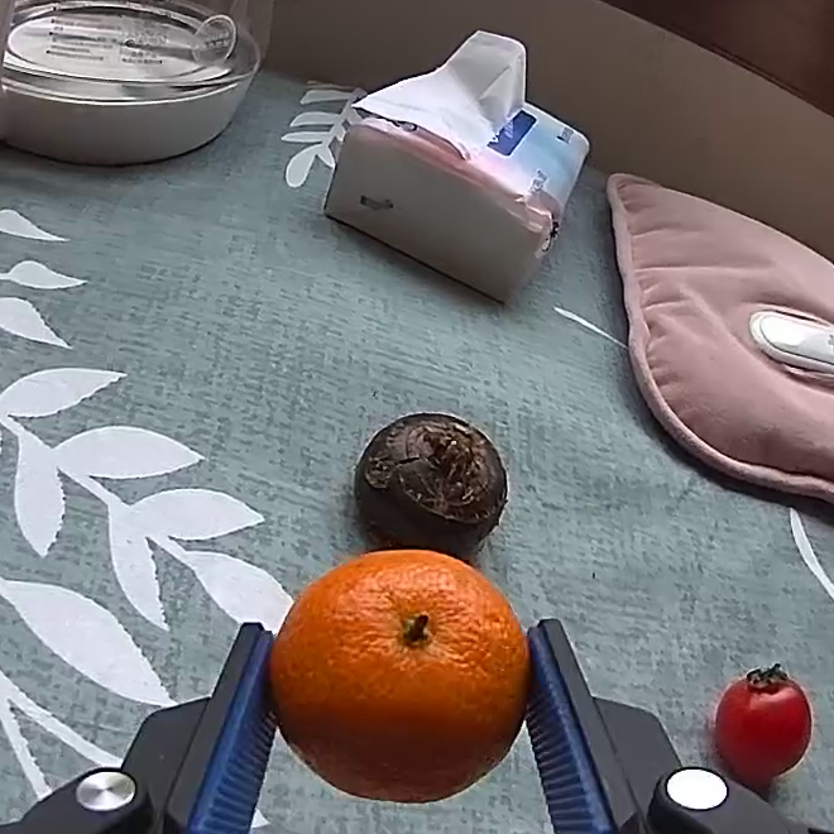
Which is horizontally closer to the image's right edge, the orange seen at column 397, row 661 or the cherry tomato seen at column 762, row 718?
the cherry tomato
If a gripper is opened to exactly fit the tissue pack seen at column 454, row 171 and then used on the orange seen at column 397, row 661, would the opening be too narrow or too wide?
too wide
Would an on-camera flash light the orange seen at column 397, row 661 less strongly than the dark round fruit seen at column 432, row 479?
no
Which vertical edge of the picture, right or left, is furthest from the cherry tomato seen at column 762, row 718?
left
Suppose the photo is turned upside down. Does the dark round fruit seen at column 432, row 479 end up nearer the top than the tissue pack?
yes
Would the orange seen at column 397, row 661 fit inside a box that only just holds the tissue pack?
yes
